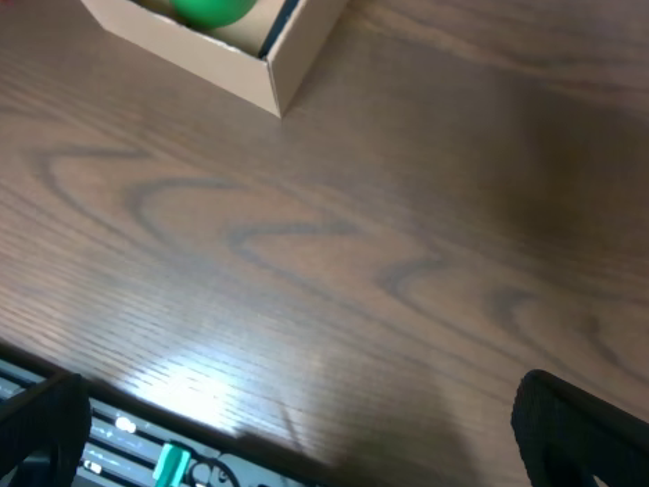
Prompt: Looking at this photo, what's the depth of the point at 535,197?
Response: Around 39.7 cm

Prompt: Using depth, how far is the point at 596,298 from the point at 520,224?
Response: Around 8.7 cm

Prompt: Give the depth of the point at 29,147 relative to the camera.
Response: Around 39.5 cm

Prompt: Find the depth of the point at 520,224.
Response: Around 39.5 cm

